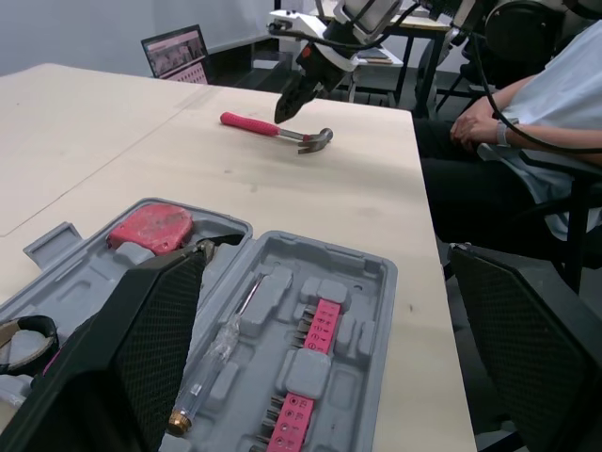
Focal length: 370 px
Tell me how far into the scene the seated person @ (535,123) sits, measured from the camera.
895 mm or so.
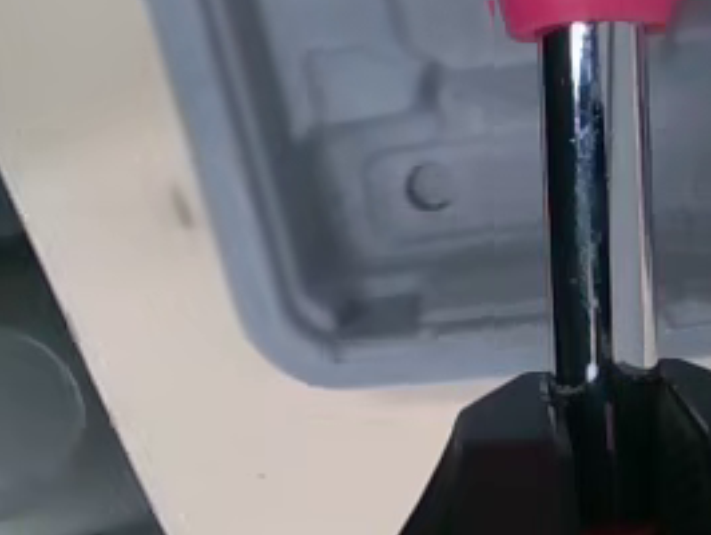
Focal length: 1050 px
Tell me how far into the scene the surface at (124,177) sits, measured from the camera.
190 mm or so.
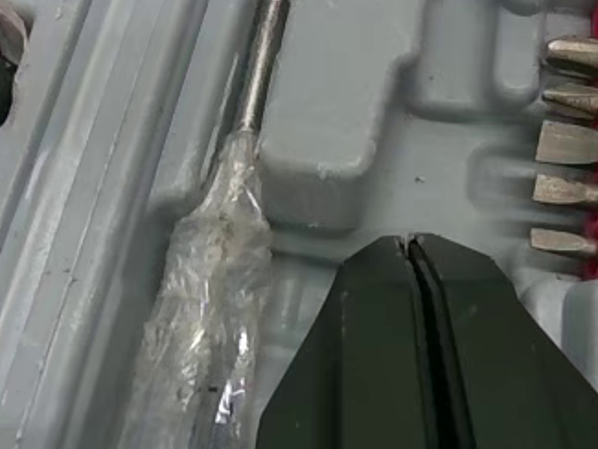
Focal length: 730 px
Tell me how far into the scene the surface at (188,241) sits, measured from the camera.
98 mm or so.
